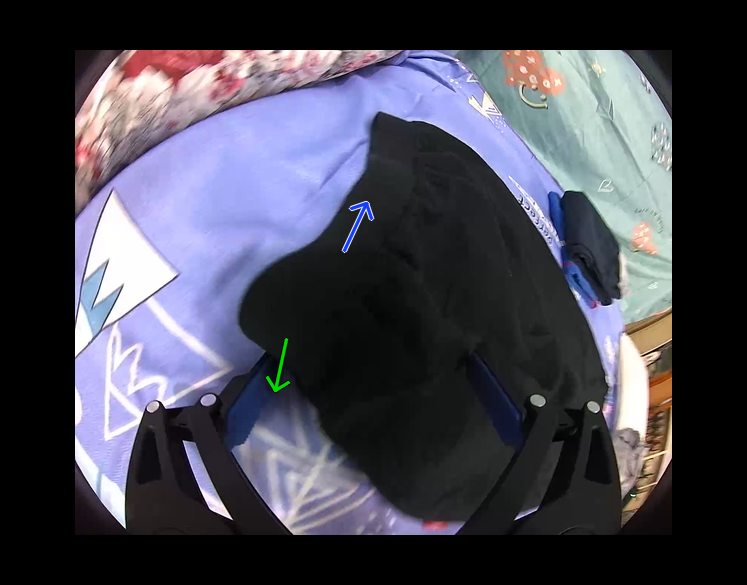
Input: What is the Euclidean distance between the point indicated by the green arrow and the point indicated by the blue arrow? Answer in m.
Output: Approx. 0.131 metres
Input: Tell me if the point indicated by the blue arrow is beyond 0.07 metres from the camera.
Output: Yep
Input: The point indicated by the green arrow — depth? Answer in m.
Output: Approx. 0.099 metres
